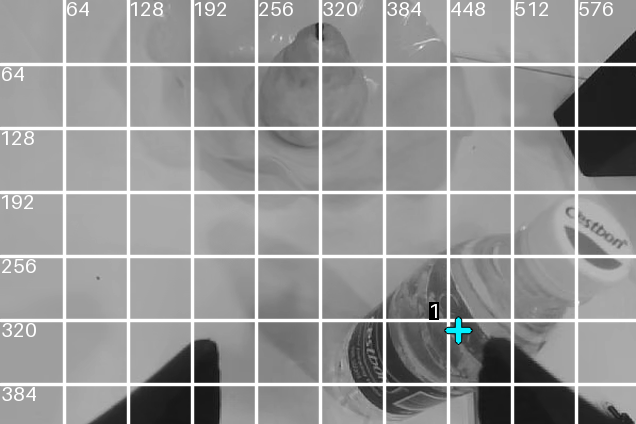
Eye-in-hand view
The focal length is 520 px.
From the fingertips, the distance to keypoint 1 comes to 95 mm.
